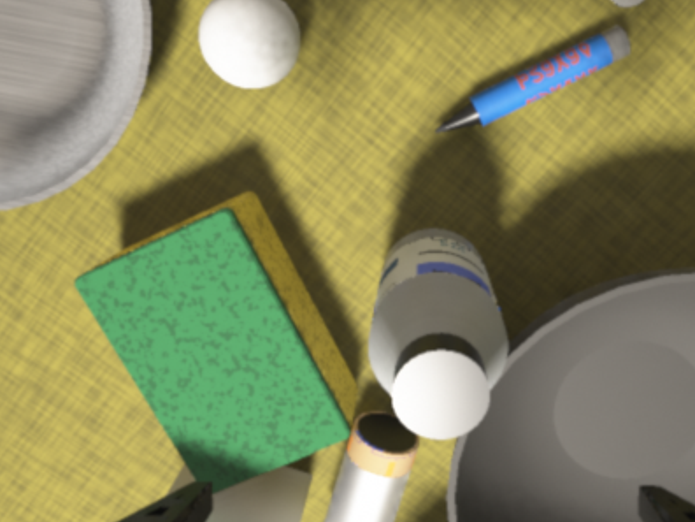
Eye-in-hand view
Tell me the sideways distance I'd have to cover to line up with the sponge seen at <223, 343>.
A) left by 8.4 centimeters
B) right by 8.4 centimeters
A) left by 8.4 centimeters
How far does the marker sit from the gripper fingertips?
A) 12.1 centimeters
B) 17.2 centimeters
B) 17.2 centimeters
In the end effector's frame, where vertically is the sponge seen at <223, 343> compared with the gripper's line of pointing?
Up by 0.8 centimeters.
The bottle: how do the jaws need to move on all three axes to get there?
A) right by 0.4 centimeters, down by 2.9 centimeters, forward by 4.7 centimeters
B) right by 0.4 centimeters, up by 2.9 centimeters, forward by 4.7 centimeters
B) right by 0.4 centimeters, up by 2.9 centimeters, forward by 4.7 centimeters
